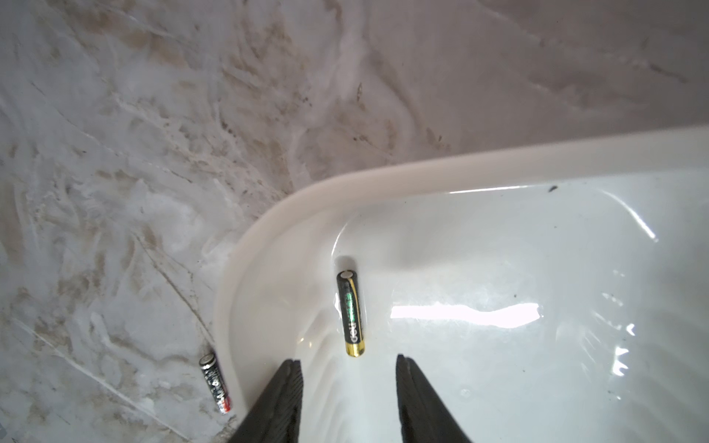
**tool tip to the black-and-red battery, distance please
(Unit: centimetres) Just the number.**
13.1

